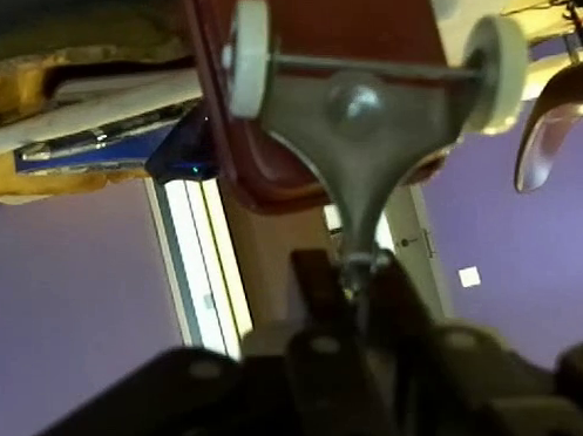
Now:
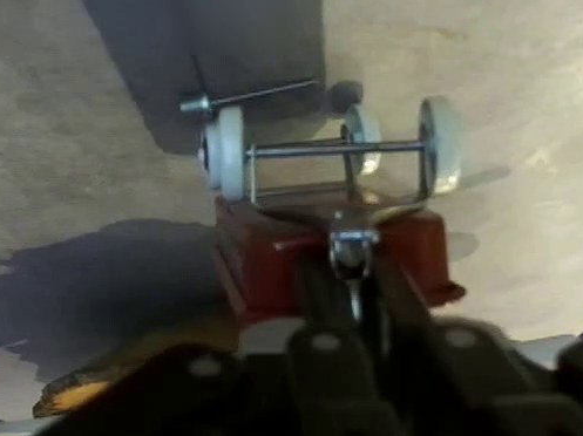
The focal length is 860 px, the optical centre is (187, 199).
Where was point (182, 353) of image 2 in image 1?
on the gripper
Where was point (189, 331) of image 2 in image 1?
[28, 38]
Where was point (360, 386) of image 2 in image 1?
on the gripper
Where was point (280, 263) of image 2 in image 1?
moved
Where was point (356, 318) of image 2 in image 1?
on the gripper
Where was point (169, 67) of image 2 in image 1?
out of view
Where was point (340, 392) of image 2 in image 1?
on the gripper
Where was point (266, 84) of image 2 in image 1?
out of view
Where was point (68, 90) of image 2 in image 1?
out of view
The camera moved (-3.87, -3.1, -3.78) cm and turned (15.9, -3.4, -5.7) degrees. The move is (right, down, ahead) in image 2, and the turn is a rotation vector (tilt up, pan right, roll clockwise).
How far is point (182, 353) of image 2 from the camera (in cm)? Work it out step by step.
In image 1: it moves with the camera, so can't triangulate
Estimated depth: about 12.1 cm
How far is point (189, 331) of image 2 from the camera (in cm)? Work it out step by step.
In image 1: (28, 38)
Lens distortion: small
Corrected for the turn = (28, 38) rotated by (-15.9, 3.4, 5.7) degrees = (87, 267)
Disparity in x = 87 - 189 = -102 px
Pixels from centre = 87 - 187 = -100 px
Depth = (focal length * move right - pixels from centre * move ahead) / disparity = (860 * (-3.87) - (-100) * (-3.78)) / (-102) = (-3328.2 - 378) / (-102) = -3706.2 / (-102) = 36.3 cm
